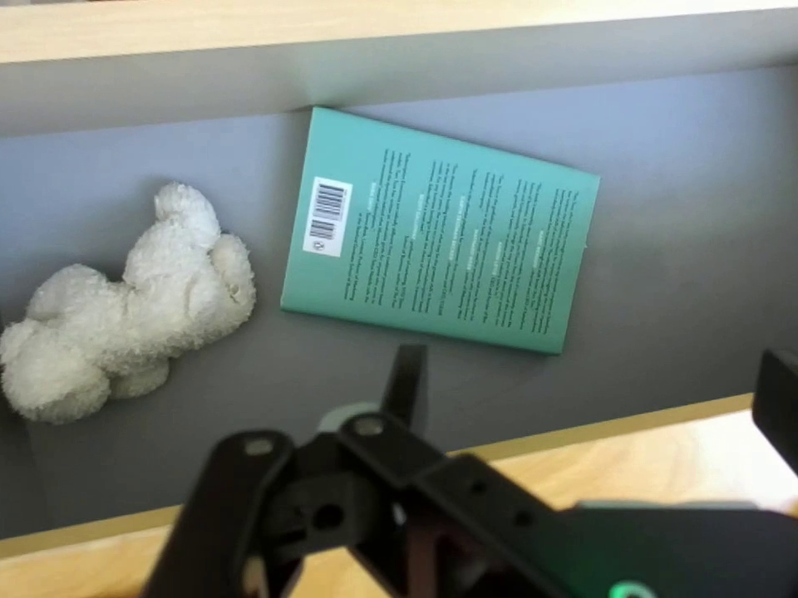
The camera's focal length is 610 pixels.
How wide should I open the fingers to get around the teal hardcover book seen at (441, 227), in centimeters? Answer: 15.7
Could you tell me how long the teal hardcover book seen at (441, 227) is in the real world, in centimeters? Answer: 23.4
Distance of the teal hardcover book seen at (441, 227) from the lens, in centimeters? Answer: 49.2
